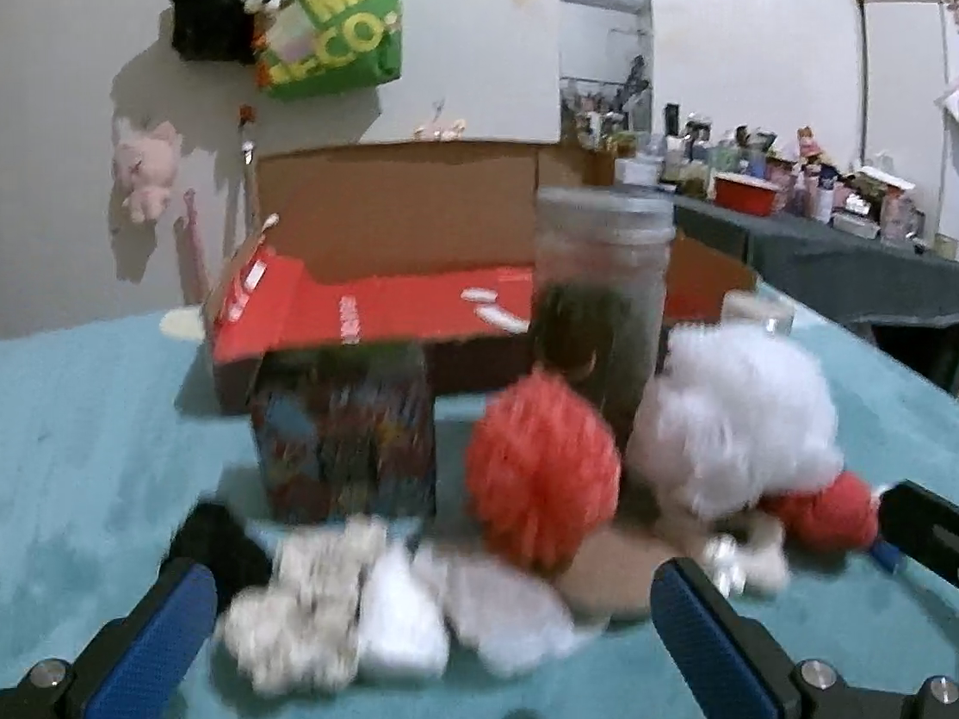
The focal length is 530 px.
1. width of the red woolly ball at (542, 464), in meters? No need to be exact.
About 0.05 meters.
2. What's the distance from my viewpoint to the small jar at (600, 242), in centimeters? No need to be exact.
About 18 centimeters.
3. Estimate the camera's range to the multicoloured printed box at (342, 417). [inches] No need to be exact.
About 7 inches.
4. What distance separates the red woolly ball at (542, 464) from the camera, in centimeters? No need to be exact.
About 15 centimeters.
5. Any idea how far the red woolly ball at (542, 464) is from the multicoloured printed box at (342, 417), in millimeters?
About 76 millimeters.
